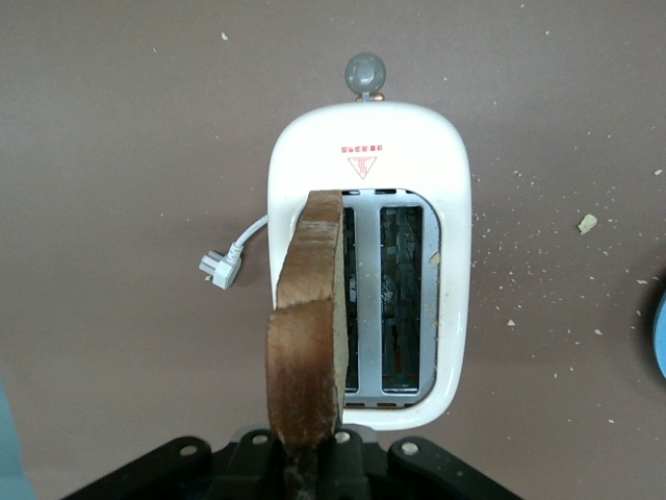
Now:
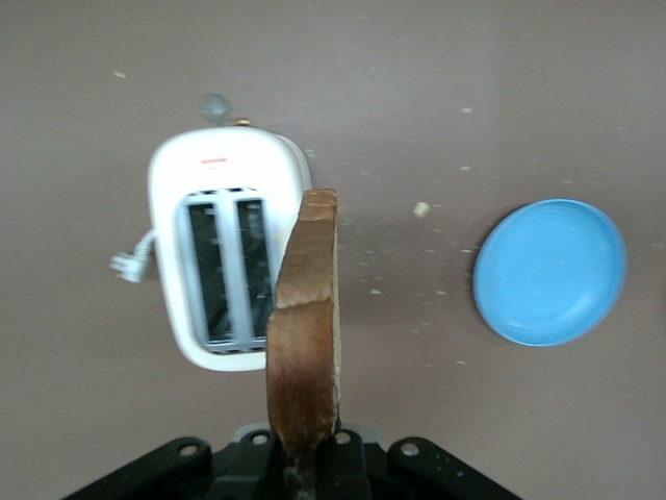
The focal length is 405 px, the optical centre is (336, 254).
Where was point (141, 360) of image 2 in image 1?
[222, 375]
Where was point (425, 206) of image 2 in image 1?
[593, 220]
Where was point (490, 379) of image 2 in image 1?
[651, 448]
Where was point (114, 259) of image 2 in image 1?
[204, 260]
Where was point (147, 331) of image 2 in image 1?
[231, 343]
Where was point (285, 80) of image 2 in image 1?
[428, 48]
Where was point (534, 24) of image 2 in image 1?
out of view
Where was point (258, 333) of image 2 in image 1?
[391, 384]
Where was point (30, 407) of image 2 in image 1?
[104, 410]
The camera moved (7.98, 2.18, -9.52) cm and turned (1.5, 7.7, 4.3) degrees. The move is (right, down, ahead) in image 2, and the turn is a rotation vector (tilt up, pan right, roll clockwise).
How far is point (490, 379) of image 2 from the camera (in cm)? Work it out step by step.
Same point in image 1: (651, 448)
Lens distortion: small
With the camera's turn undone = (651, 448) rotated by (-1.5, -7.7, -4.3) degrees = (587, 423)
Shift in x = 587 - 490 = 97 px
Pixels from centre = 587 - 336 = 251 px
Depth = (focal length * move right - pixels from centre * move ahead) / shift = (405 * 7.98 - 251 * (-9.52)) / 97 = (3231.9 - (-2389.52)) / 97 = 5621.42 / 97 = 58.0 cm
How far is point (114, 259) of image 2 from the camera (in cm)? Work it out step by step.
Same point in image 1: (204, 260)
Lens distortion: small
With the camera's turn undone = (204, 260) rotated by (-1.5, -7.7, -4.3) degrees = (142, 284)
Shift in x = 142 - 114 = 28 px
Pixels from centre = 142 - 336 = -194 px
Depth = (focal length * move right - pixels from centre * move ahead) / shift = (405 * 7.98 - (-194) * (-9.52)) / 28 = (3231.9 - 1846.88) / 28 = 1385.02 / 28 = 49.5 cm
